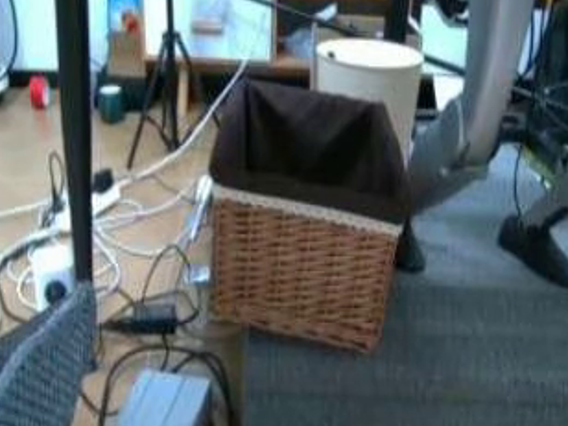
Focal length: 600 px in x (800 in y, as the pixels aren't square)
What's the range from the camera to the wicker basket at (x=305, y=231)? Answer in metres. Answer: 0.95 metres
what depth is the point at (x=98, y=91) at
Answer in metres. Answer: 2.36 metres
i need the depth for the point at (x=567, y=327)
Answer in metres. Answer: 1.10 metres
